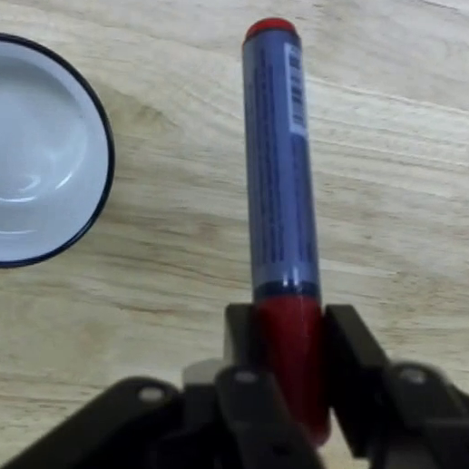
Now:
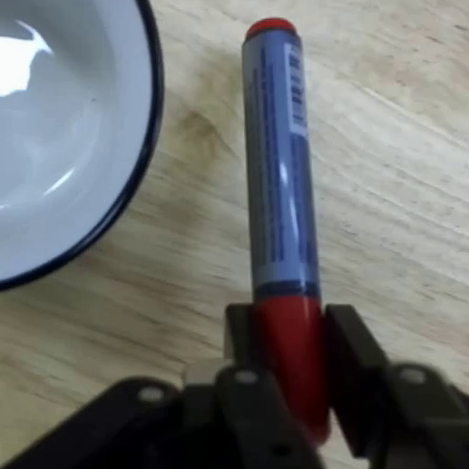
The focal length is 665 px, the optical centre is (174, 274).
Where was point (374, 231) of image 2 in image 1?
hidden
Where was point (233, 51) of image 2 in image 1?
[163, 60]
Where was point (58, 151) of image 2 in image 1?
[65, 153]
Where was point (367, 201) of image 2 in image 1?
hidden
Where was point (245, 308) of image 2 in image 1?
on the gripper
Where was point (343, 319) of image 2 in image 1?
on the gripper
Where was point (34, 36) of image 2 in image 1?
[34, 86]
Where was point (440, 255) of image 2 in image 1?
[332, 162]
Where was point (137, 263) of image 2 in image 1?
[130, 209]
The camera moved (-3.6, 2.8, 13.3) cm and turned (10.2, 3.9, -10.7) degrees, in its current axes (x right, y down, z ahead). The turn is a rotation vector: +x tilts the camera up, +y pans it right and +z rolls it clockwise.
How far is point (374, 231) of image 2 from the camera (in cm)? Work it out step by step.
Same point in image 1: hidden, so can't triangulate
Depth by eye ≈ 25.7 cm
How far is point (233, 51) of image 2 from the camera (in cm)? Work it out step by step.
Same point in image 1: (163, 60)
Lens distortion: small
With the camera's turn undone = (163, 60) rotated by (-10.2, -3.9, 10.7) degrees = (147, 181)
Shift in y = 181 − 51 = 130 px
Pixels from centre = 181 − 274 = -93 px
Depth = (focal length × move down − pixels from centre × move ahead) ÷ shift = (665 × 2.8 − (-93) × 13.3) ÷ 130 = (1862 − (-1236.9)) ÷ 130 = 3098.9 ÷ 130 = 23.8 cm
